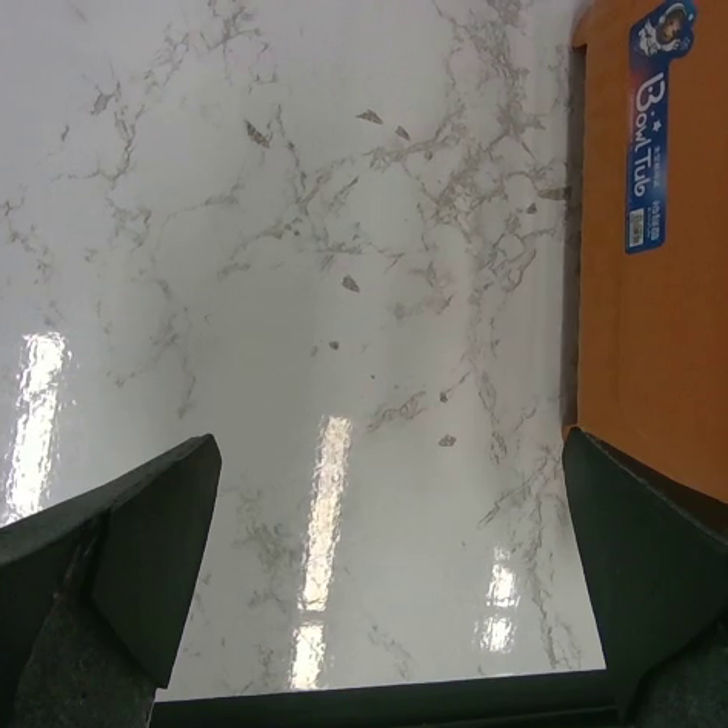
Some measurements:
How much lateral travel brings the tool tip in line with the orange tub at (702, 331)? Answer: right by 136mm
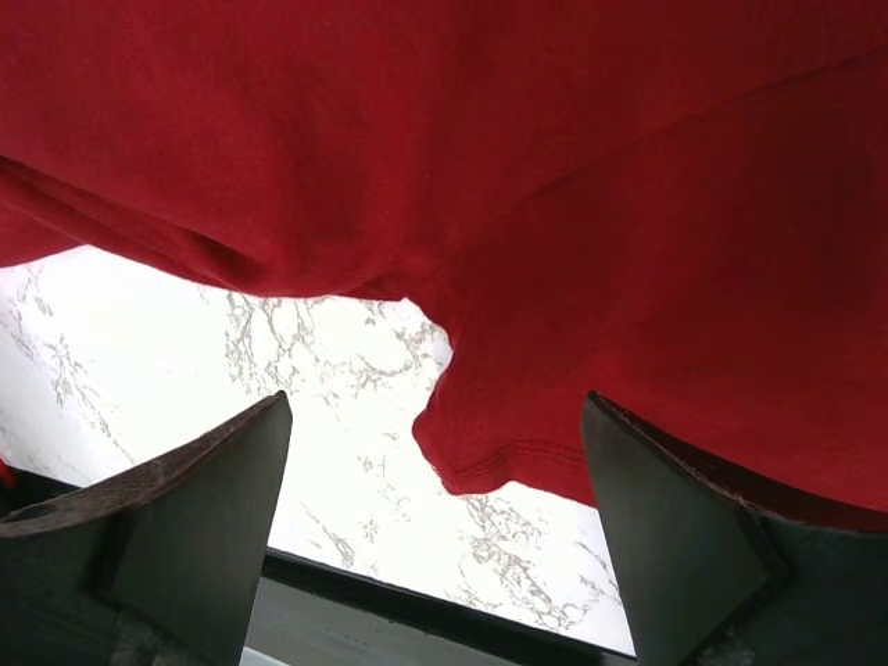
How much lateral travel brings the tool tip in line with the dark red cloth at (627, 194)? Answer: right by 48mm
